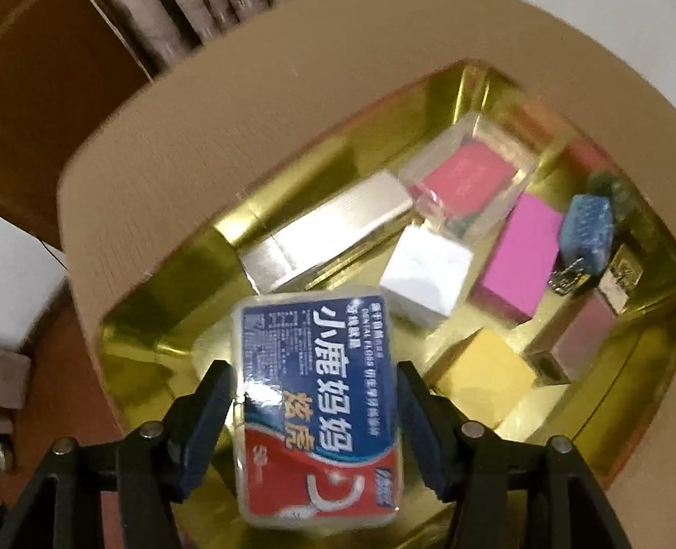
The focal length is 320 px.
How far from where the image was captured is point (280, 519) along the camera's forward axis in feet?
0.300

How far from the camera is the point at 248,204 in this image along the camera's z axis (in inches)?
6.03

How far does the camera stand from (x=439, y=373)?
14.0 centimetres

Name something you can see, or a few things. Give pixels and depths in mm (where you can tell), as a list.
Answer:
- yellow block (482, 373): 130 mm
- blue-and-red plastic floss box (320, 410): 105 mm
- gold-lined red tin (624, 402)

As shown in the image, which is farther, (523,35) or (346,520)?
(523,35)

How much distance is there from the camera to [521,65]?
0.745 feet

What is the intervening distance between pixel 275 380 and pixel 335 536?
104 mm

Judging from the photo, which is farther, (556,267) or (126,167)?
(126,167)

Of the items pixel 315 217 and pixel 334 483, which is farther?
pixel 315 217

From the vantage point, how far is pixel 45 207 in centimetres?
59.7

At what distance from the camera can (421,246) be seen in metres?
0.153

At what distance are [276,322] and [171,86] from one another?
317 mm

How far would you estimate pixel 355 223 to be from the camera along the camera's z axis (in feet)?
0.568

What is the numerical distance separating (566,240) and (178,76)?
0.389 m

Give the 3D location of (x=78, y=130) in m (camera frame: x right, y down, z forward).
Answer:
(-0.610, -0.348, 0.525)

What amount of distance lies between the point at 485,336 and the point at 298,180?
4.77 inches

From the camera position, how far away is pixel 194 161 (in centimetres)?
22.9

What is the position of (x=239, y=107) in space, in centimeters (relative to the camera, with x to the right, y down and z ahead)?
(-8.2, -14.3, 24.0)
